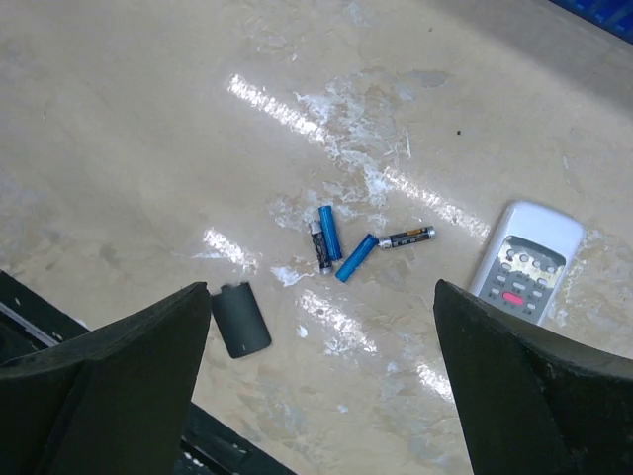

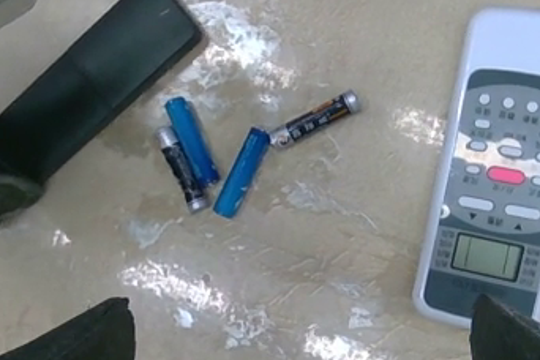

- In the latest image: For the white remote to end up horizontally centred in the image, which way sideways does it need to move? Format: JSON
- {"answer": "left"}
